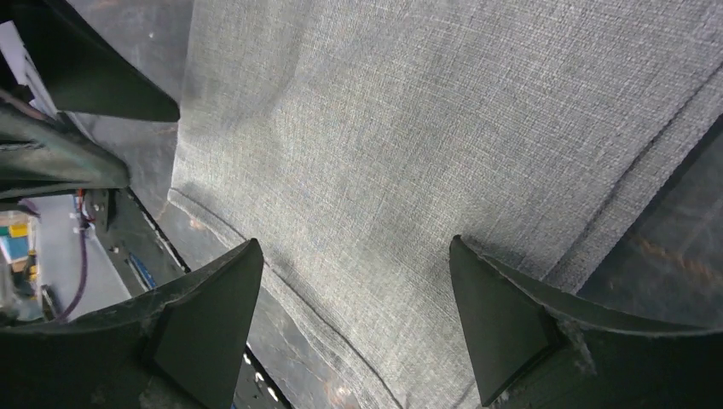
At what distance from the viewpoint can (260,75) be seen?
21.5 centimetres

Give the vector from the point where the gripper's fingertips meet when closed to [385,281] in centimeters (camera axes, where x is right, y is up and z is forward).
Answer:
(1.4, -1.9, 2.7)

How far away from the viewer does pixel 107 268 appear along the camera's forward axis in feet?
1.518

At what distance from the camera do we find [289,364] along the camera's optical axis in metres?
0.246

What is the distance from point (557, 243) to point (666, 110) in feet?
0.165

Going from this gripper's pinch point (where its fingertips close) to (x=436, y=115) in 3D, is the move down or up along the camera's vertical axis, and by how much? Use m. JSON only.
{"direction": "up", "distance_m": 0.053}

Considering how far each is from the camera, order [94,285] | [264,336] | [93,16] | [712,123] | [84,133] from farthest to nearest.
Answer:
[94,285] → [84,133] → [93,16] → [264,336] → [712,123]

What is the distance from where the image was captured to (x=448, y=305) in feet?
0.518

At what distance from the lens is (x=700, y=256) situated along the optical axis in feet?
0.349

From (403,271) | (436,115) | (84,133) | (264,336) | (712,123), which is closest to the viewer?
(712,123)

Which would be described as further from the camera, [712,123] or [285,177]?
[285,177]

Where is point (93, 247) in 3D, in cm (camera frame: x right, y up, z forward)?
(-35.7, -5.6, 48.9)

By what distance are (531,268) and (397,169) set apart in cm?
6.7

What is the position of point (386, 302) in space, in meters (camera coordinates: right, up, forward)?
(0.013, -0.046, 0.177)

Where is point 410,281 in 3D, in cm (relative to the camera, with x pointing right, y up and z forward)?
(2.3, -3.4, 16.8)

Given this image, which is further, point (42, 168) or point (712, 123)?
point (42, 168)

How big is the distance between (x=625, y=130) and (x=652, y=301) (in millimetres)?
54

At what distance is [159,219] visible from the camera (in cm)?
34.7

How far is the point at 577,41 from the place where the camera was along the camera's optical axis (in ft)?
0.380

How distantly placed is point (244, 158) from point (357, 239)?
101 mm

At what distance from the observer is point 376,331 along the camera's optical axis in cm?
18.3

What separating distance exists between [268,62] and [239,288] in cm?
14.1

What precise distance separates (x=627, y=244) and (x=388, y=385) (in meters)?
0.123

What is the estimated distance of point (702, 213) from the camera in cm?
10.5

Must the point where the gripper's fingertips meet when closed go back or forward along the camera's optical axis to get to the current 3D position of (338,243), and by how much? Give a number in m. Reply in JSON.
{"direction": "forward", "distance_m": 0.044}

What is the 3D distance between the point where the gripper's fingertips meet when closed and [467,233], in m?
0.045
